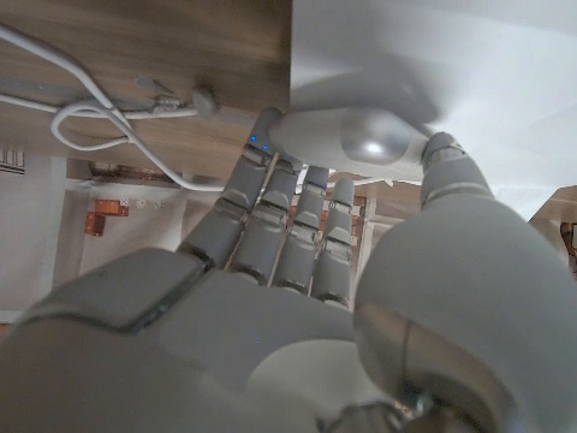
I'd like the distance from the camera to point [100, 177]. No need to be exact. Write numbers in words.
Answer: forty-seven centimetres
Let me know the depth of point [76, 129]. No need to be exact. Write numbers in words.
Answer: twenty-seven centimetres
How far do you reckon point [76, 129] is from point [100, 177]? No need to be exact. Write numbers in words.
Answer: twenty-three centimetres
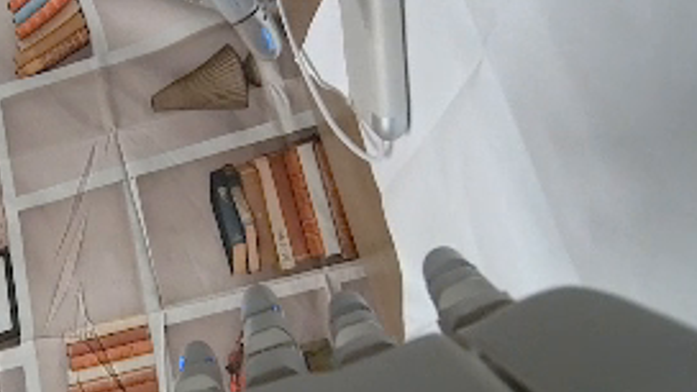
I'd like the distance from the camera to point [65, 126]. No need to be exact. Write numbers in words.
Answer: sixty-six centimetres
Let me know the depth of point [529, 60]. No need to be exact. Write numbers in words.
Answer: twenty-six centimetres
How far do you reckon point [529, 60] is from point [172, 8]? No need to be exact. Write numbers in words.
Answer: fifty-seven centimetres
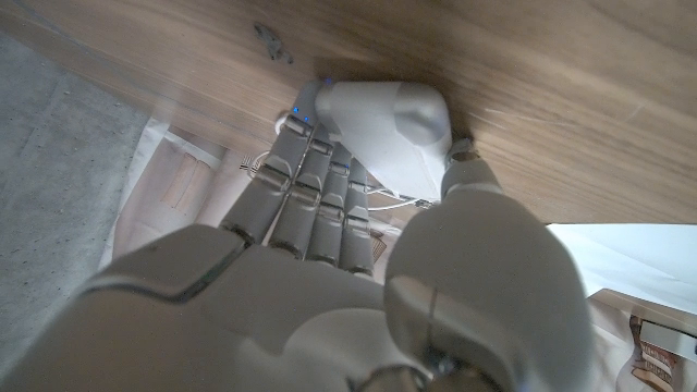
I'd like the distance from the camera to point [205, 117]. No need to be exact. Write numbers in words.
Answer: thirty-five centimetres
Let me know the depth of point [146, 191]. No need to be exact. Write numbers in words.
Answer: sixty centimetres
How far do you reckon point [146, 191] is from point [508, 63]? No need to be exact. Write numbers in words.
Answer: seventy-seven centimetres
